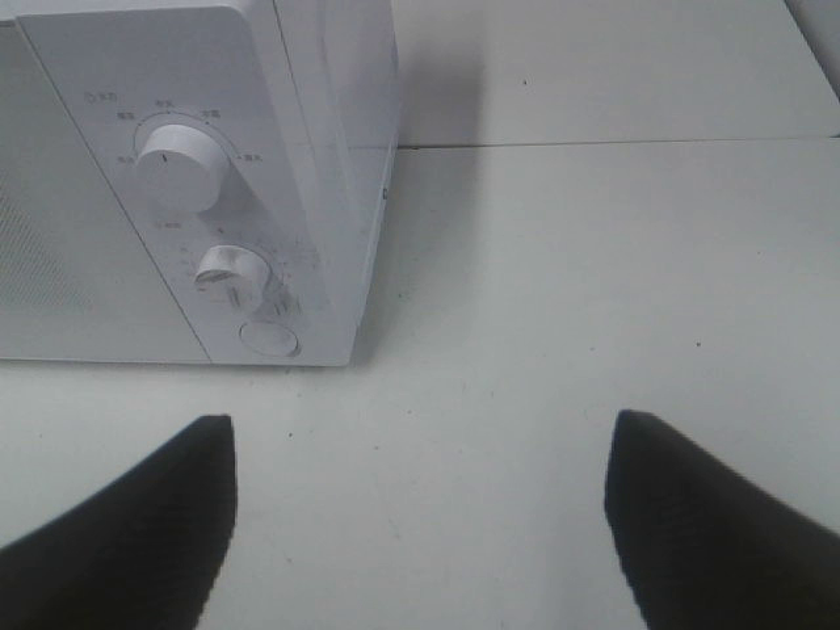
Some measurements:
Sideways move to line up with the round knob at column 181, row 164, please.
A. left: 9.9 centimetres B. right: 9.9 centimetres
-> A
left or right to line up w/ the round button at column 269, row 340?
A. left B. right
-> A
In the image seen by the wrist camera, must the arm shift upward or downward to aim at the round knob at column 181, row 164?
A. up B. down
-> A
